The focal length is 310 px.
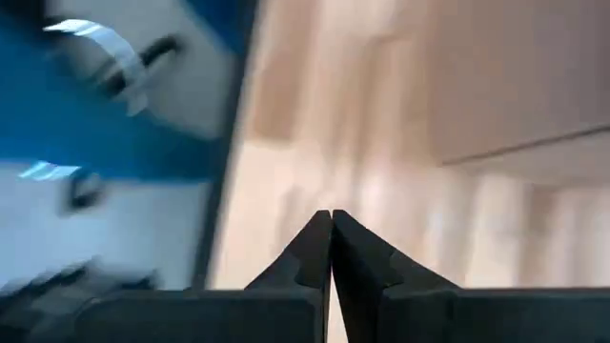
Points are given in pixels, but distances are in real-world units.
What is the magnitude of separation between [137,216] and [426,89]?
979 mm

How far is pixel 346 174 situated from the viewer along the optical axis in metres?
0.280

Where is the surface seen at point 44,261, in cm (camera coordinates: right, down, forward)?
(-81.9, 27.7, 95.5)

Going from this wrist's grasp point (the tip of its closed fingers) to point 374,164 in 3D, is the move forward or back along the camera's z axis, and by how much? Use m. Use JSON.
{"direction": "forward", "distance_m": 0.172}

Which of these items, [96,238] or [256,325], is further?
[96,238]

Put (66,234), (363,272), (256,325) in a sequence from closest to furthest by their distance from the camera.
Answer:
(256,325) → (363,272) → (66,234)

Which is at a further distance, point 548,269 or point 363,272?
point 548,269

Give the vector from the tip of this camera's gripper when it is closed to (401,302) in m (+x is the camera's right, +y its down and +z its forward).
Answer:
(0.005, 0.003, -0.058)

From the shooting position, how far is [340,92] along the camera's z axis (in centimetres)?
28.5

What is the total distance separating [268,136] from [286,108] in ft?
0.102

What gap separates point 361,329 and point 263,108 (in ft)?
0.773

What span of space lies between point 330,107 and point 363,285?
23.2 cm

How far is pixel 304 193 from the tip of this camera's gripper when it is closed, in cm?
16.8

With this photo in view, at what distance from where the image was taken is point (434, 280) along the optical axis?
61 millimetres

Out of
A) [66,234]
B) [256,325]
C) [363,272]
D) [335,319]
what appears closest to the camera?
[256,325]

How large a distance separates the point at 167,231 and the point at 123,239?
0.139 meters

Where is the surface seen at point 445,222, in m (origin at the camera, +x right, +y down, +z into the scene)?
(0.127, 0.045, 0.281)

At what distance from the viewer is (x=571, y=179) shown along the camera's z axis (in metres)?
0.286

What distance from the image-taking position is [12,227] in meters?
0.956

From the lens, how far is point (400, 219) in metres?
0.279

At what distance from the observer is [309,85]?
11.17 inches

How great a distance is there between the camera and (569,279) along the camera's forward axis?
0.927ft

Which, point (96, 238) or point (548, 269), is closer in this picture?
point (548, 269)

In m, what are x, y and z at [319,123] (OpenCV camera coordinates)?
(0.012, -0.045, 0.282)

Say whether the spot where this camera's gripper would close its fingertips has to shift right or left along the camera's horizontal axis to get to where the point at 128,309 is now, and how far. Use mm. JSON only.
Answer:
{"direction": "left", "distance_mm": 30}

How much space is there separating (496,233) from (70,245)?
1.157 m

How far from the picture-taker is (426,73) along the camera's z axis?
0.290 meters
